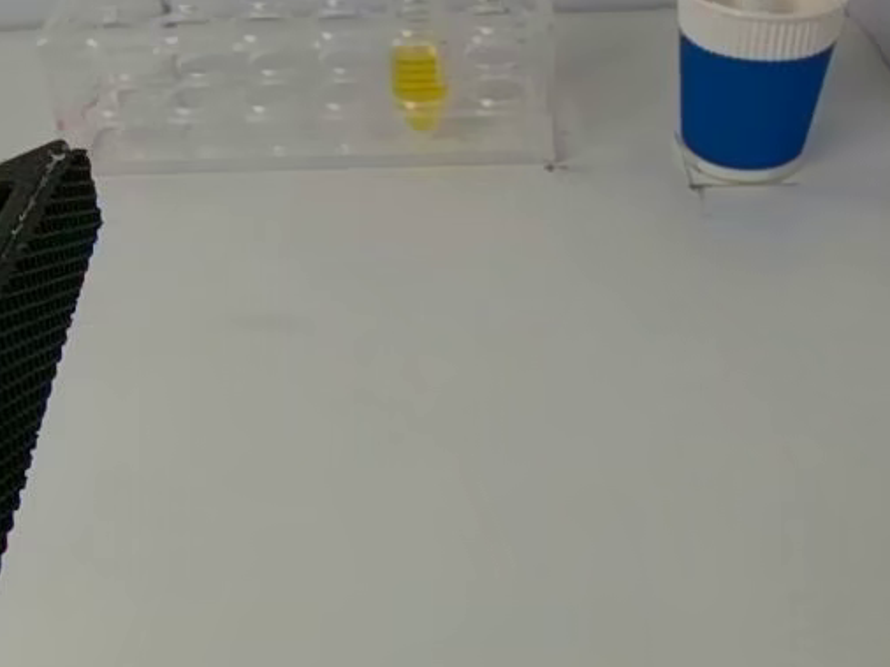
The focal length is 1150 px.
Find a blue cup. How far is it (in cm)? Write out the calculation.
Pixel: (755, 53)
Opposite edges: (679, 67), (829, 64)
Size in pixels = sqrt((829 - 679)**2 + (67 - 64)**2) = 150 px
Physical size ~ 6.4 cm
Distance = focal length * physical size / size in pixels = 1150 * 6.4 / 150 = 49.1 cm
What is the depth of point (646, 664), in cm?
33.0
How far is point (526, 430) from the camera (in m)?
0.409
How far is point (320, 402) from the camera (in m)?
0.423
